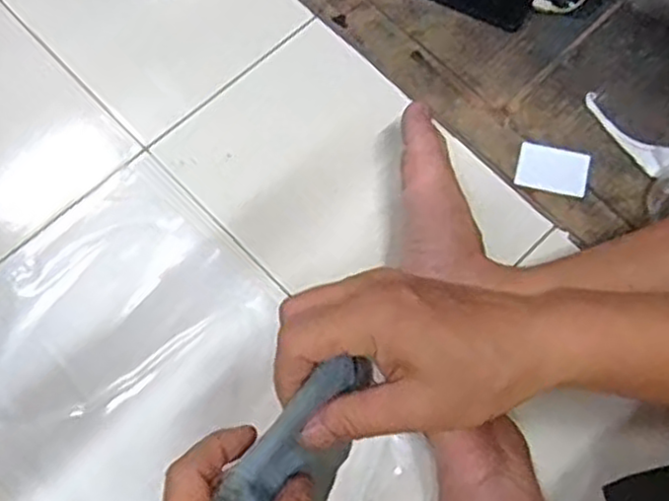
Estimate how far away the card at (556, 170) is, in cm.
64.5
